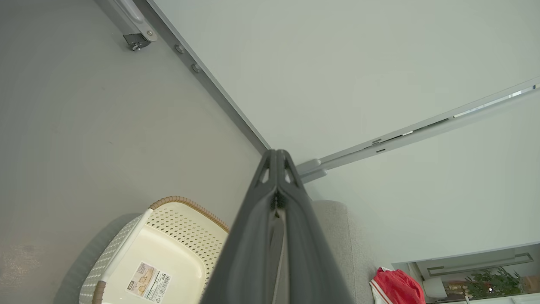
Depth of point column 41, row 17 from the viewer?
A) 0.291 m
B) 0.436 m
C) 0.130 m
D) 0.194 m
B
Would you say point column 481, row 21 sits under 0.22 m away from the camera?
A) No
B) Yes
A
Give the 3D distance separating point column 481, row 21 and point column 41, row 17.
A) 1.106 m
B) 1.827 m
A
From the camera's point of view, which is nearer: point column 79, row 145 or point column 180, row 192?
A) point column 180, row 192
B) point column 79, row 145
B
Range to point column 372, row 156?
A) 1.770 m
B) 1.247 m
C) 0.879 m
C
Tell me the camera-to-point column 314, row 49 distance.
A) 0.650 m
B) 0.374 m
A
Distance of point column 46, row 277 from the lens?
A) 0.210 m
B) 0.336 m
B
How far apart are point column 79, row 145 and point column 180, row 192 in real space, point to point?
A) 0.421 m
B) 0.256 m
B
